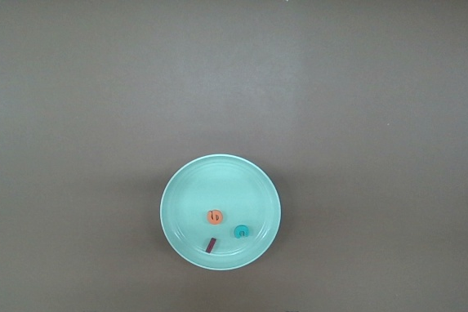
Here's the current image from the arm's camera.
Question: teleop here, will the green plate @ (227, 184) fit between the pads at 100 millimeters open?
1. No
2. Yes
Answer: 1

